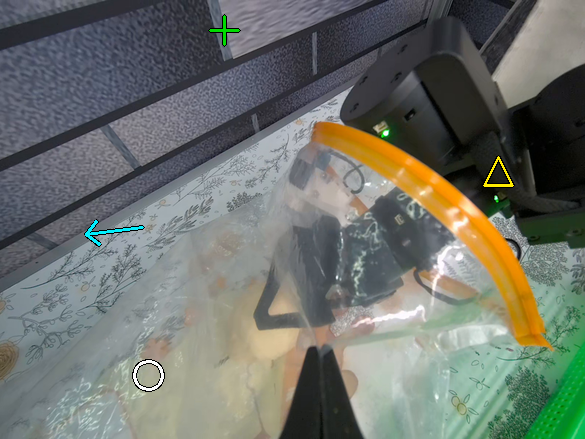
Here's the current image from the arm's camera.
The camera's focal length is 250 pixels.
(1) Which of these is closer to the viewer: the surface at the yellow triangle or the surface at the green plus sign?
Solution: surface at the yellow triangle
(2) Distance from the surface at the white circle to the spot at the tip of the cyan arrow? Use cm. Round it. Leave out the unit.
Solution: 23
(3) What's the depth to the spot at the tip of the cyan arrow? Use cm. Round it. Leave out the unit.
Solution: 39
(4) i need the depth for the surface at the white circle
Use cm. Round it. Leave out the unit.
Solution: 28
